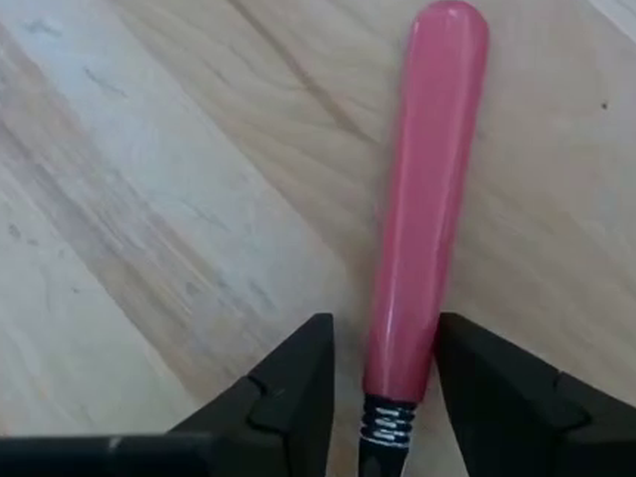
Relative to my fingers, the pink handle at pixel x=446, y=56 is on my right.
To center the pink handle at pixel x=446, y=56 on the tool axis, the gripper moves 12 millimeters right and 58 millimeters up.
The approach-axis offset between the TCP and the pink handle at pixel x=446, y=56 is 7 millimeters.
